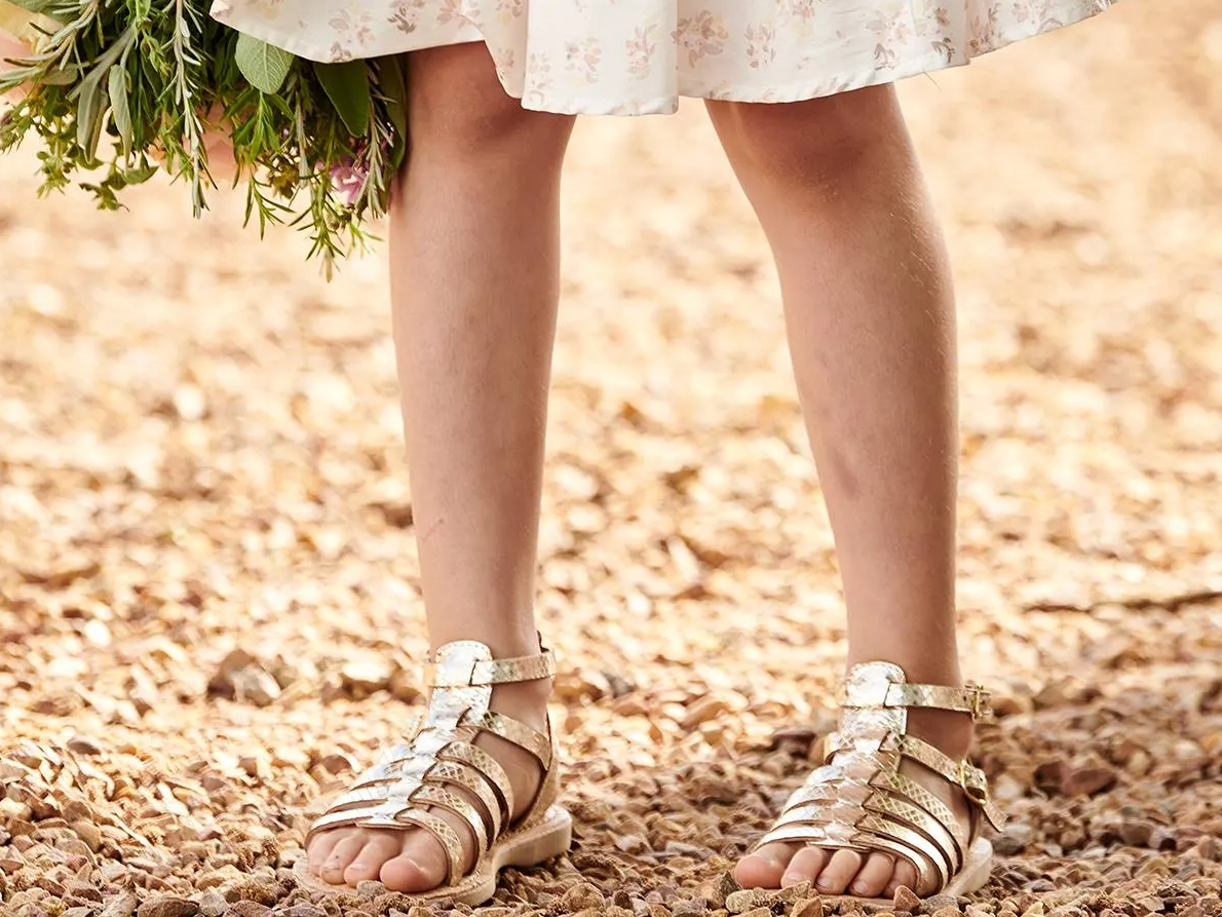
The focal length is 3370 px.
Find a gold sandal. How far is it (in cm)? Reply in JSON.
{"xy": [460, 778], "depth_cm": 144.5}
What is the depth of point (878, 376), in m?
1.453
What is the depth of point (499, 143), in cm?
147.6
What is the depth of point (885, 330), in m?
1.451
